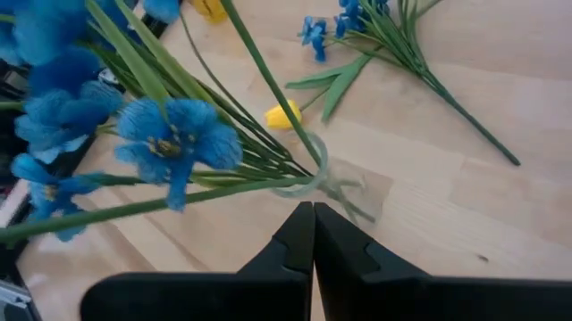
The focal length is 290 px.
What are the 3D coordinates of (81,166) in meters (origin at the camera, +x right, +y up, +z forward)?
(-0.410, -0.008, 0.572)

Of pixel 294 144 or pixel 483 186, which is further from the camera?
pixel 294 144

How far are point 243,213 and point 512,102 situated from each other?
1.008 ft

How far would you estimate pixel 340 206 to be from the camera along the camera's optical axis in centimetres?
31.0

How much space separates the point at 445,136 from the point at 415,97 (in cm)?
5.7

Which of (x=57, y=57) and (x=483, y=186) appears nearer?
(x=57, y=57)

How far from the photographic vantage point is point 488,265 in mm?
236

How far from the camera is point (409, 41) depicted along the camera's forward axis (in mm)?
321

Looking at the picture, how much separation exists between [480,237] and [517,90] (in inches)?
5.77

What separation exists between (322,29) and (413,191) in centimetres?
23.4

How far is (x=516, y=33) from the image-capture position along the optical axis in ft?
0.96

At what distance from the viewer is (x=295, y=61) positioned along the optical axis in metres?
0.41

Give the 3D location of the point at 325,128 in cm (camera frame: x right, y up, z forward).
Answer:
(4.7, 4.1, 35.2)

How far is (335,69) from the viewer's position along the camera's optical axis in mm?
362

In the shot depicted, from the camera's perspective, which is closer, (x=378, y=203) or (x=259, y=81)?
(x=378, y=203)

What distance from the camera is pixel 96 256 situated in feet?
1.50

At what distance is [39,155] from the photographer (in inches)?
4.33
